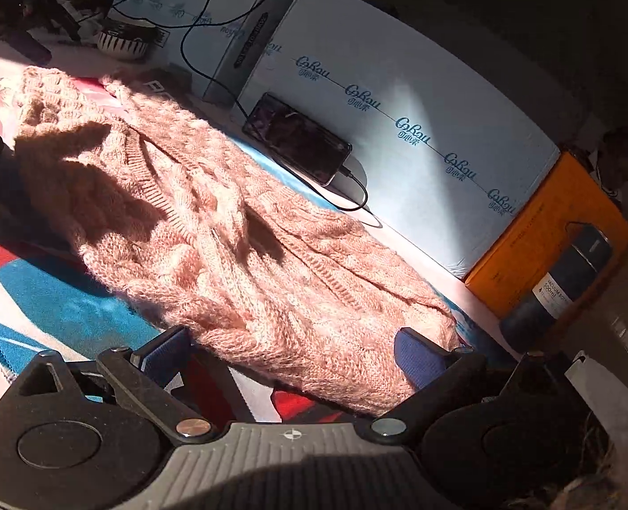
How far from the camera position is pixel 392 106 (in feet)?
1.425

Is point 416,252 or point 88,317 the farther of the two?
point 416,252

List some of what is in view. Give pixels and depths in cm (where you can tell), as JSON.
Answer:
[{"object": "pink knit sweater", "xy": [230, 240]}, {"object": "patterned mat", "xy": [48, 302], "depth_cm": 11.5}]

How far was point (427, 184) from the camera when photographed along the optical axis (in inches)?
18.31

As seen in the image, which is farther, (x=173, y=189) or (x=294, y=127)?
(x=294, y=127)

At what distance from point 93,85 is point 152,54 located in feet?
0.913

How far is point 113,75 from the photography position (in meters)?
0.344

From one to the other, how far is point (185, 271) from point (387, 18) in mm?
446

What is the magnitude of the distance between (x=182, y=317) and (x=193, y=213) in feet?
0.290

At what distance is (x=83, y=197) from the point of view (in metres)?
0.160

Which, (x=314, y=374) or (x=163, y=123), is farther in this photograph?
(x=163, y=123)

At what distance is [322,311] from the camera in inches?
7.83

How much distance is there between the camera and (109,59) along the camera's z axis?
46.2cm

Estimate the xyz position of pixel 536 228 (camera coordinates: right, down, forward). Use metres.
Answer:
(0.353, -0.041, 0.438)

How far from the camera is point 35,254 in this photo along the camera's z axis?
127 millimetres

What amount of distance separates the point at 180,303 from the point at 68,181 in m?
0.110

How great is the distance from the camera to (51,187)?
147mm

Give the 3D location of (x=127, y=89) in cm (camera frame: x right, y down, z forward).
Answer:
(-23.5, -21.4, 33.9)
